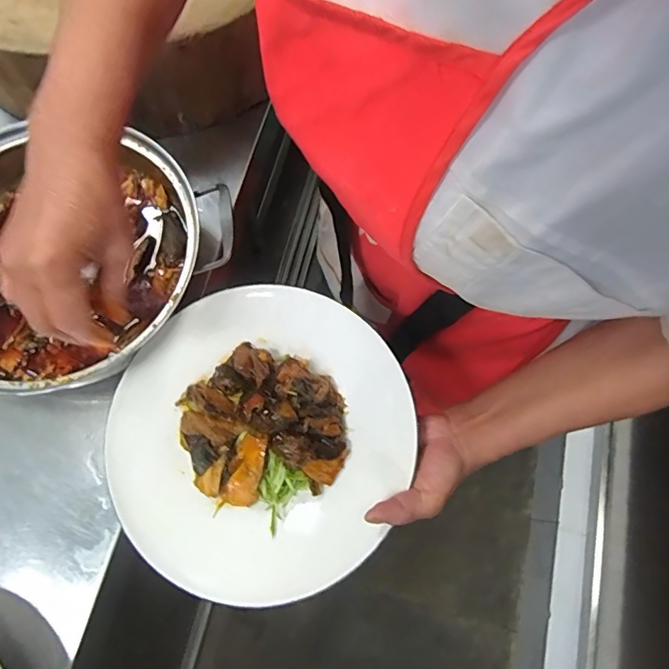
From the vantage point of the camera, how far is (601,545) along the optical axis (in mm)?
957

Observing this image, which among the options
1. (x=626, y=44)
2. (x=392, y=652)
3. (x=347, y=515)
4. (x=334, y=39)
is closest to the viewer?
(x=626, y=44)

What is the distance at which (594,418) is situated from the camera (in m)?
0.364

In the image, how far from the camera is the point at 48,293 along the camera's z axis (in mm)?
282

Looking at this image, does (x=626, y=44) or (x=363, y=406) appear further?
(x=363, y=406)

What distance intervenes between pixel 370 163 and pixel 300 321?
212 millimetres

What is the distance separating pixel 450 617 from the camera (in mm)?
1070

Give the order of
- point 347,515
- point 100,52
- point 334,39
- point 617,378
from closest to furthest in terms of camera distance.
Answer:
point 334,39, point 100,52, point 617,378, point 347,515

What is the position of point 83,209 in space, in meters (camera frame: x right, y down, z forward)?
(-0.153, -0.076, 0.285)

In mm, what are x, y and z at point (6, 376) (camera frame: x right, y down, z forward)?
(-301, 39, 427)

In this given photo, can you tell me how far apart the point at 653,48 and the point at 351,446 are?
334mm

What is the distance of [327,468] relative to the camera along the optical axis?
404mm

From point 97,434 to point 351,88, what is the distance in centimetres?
37.6

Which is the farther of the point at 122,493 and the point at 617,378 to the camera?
the point at 122,493

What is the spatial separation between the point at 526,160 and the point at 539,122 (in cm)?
1.5

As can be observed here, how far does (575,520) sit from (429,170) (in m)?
1.019

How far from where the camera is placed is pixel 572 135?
0.184 m

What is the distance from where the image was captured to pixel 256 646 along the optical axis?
40.70 inches

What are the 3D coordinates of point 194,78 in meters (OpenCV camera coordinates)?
(-0.148, -0.270, 0.500)

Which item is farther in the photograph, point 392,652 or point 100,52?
point 392,652

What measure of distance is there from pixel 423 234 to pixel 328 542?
0.853ft

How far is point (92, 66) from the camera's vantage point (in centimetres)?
29.3

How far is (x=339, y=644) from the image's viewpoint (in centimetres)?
104.2
